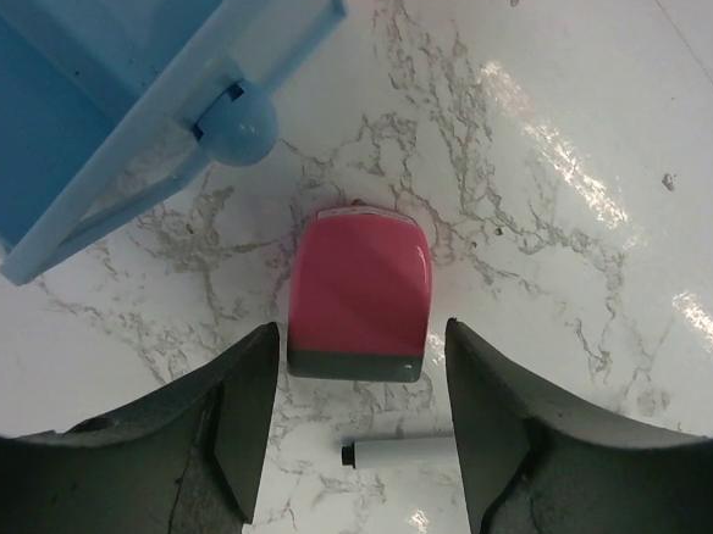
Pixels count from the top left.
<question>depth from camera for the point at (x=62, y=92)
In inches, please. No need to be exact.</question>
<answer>5</answer>
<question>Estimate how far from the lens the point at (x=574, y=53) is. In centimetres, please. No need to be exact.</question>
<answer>14</answer>
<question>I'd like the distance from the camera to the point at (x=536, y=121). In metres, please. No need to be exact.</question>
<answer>0.15</answer>
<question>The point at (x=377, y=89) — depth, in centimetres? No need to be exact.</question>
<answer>14</answer>
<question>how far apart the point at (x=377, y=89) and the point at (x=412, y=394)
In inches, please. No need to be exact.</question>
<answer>4</answer>
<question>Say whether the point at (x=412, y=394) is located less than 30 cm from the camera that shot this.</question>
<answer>Yes</answer>
